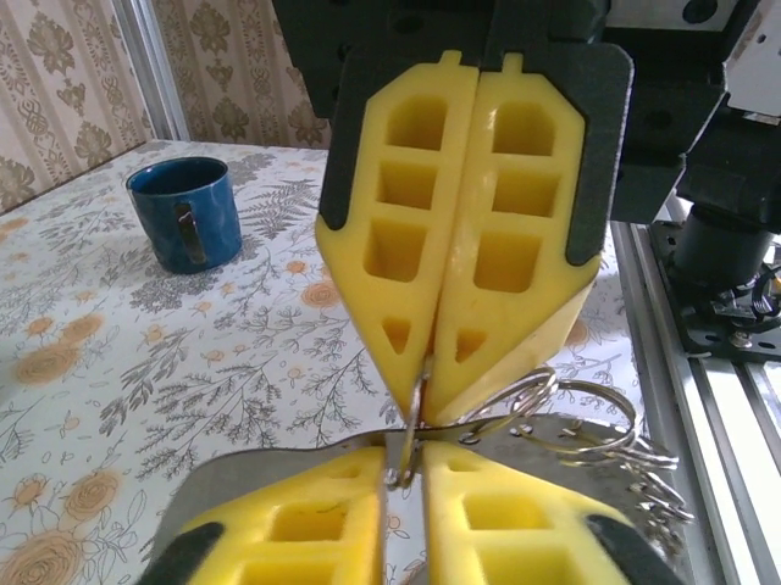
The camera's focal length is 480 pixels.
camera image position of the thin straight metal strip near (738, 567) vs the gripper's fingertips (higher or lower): lower
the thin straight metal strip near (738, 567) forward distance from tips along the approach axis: 8.1cm
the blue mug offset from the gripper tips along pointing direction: 32.5cm
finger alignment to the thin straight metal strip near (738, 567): 16.7cm right, then 15.0cm down
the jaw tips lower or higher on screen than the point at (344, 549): higher
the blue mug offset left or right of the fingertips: 18.1cm left
